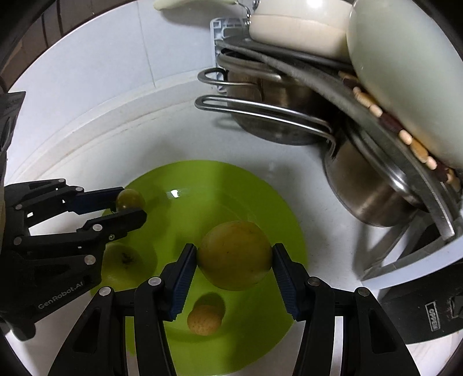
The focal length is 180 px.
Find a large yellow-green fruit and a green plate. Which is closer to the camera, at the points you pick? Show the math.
Large yellow-green fruit: pixel (234, 254), depth ≈ 10.0 cm
Green plate: pixel (278, 202), depth ≈ 17.0 cm
Compare the depths: 10.0 < 17.0
Closer to the camera: large yellow-green fruit
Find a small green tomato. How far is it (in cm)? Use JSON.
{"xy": [130, 199], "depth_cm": 13.2}
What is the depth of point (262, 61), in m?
0.15
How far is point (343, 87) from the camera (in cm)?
9.8
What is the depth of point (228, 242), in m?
0.10
